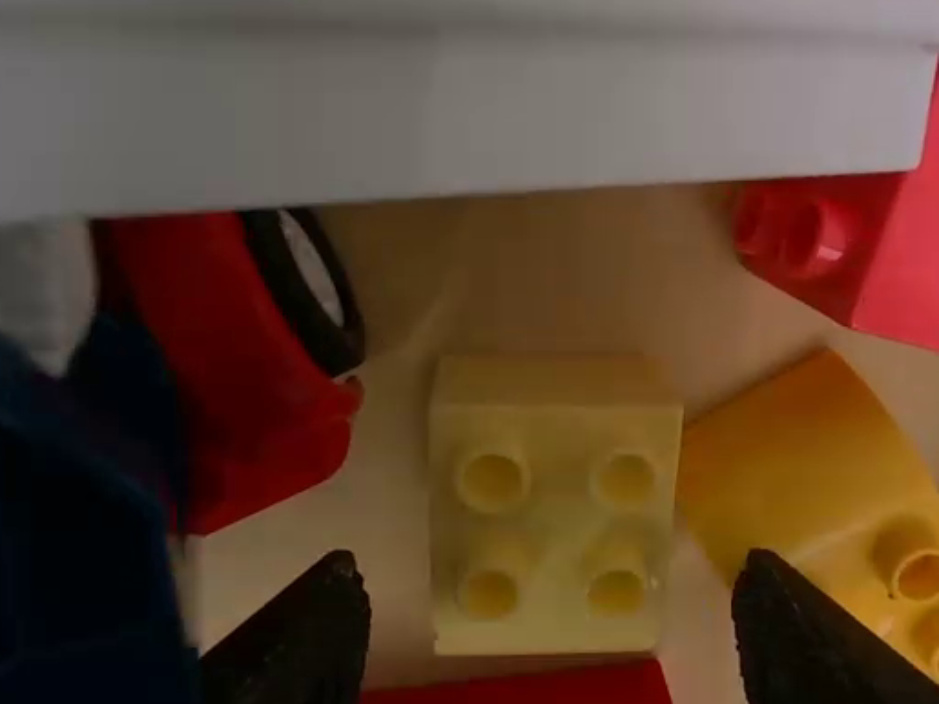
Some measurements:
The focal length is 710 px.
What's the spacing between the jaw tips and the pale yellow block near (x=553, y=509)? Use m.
0.012 meters
